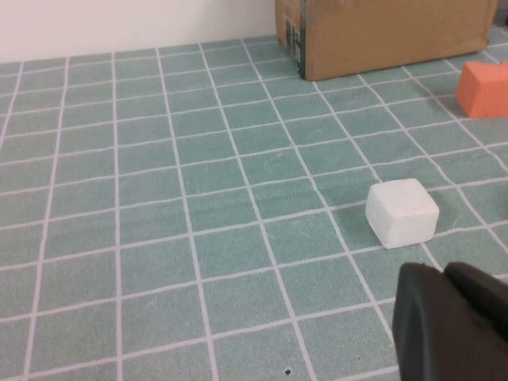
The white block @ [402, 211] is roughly 46 millimeters across.
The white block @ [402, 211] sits 306 millimeters from the camera.
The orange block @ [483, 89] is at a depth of 411 millimeters.
